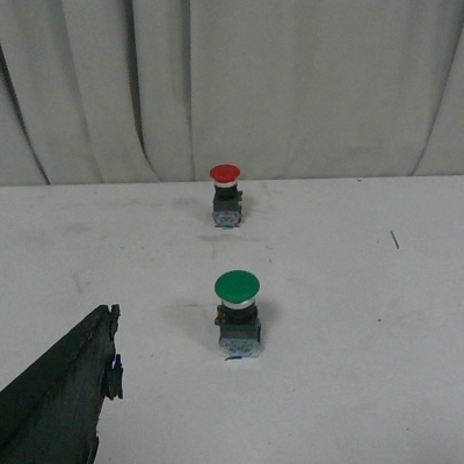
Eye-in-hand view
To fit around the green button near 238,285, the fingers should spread 0.037 metres.
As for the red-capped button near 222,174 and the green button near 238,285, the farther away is the red-capped button.
